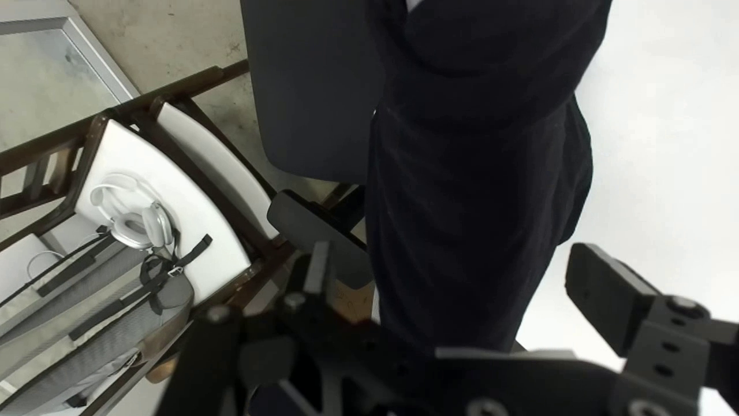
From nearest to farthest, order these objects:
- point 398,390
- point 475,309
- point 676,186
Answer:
point 398,390 < point 475,309 < point 676,186

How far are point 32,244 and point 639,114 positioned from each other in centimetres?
129.3

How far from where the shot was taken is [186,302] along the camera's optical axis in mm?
1055

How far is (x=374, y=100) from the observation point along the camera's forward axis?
75.9cm

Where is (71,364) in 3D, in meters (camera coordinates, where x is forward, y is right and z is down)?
(0.938, -0.656, 0.346)

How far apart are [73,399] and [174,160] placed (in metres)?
0.581

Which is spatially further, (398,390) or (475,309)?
(475,309)

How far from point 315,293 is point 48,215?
49.52 inches

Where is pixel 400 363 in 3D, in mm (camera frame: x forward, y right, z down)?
(85, 6, 31)

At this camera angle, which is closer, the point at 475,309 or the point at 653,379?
the point at 653,379

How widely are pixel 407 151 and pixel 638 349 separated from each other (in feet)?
0.347

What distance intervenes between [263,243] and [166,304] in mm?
273

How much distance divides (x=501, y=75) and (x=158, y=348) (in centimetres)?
111.7

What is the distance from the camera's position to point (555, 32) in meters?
0.145

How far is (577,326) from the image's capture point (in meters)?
0.602

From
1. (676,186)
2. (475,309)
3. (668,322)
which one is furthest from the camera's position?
(676,186)

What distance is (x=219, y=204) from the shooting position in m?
1.007

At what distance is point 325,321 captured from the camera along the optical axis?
4.16 inches

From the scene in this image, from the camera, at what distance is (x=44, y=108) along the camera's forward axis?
174.8 centimetres

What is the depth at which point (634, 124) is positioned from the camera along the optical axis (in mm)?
451

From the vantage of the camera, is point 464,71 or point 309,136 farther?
point 309,136

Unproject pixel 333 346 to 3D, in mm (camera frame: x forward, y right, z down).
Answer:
(92, -8, 30)

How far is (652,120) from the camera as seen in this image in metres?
0.442
